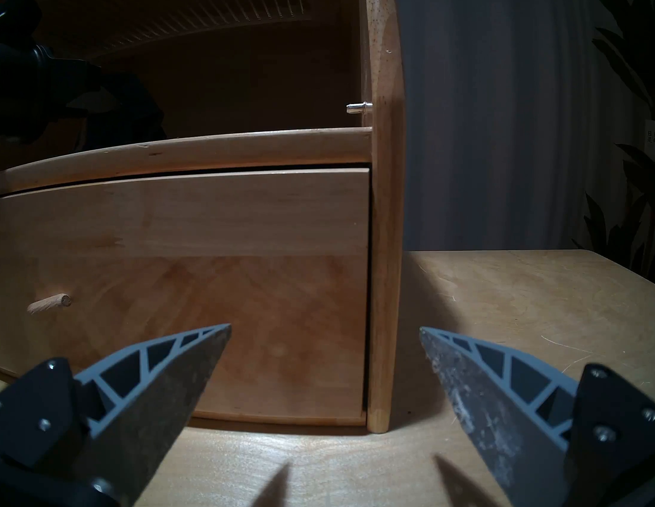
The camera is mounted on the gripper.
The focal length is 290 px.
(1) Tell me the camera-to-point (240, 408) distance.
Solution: 6.6 inches
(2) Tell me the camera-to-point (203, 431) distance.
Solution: 6.6 inches
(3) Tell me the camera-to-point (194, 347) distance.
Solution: 3.2 inches
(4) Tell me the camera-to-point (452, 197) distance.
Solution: 39.6 inches
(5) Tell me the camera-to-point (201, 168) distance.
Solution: 4.8 inches
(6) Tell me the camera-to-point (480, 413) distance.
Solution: 3.0 inches
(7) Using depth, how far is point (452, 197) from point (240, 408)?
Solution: 40.1 inches
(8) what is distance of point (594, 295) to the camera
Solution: 12.2 inches
